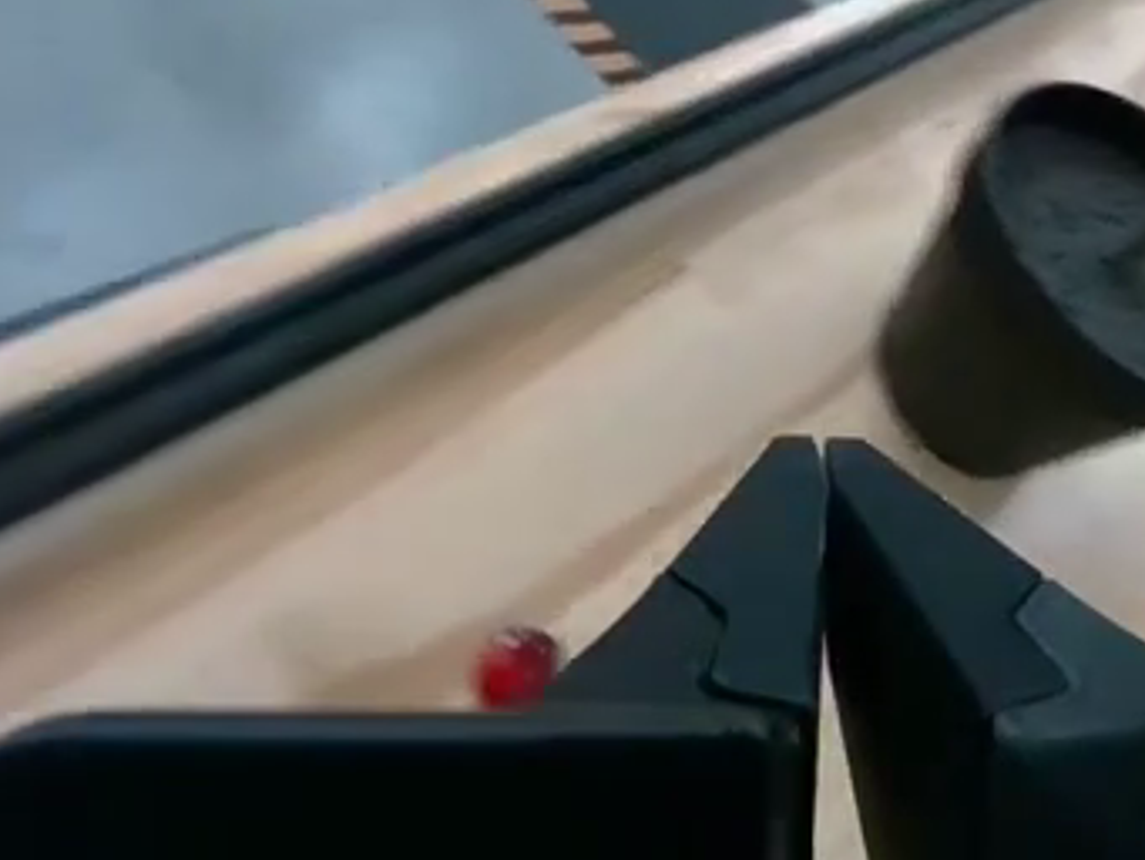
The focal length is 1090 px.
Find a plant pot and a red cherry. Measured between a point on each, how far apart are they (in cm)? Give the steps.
Plant pot: at (1056, 351), depth: about 31.6 cm
Red cherry: at (518, 660), depth: about 27.8 cm
Offset in the image plane: about 16.8 cm
Depth offset = 31.6 - 27.8 = 3.8 cm
Total distance = sqrt(offset in the image plane^2 + depth offset^2) = sqrt(16.8^2 + 3.8^2) = 17.2 cm
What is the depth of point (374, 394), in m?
0.318
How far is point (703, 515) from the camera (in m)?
0.342
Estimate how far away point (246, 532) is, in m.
0.285
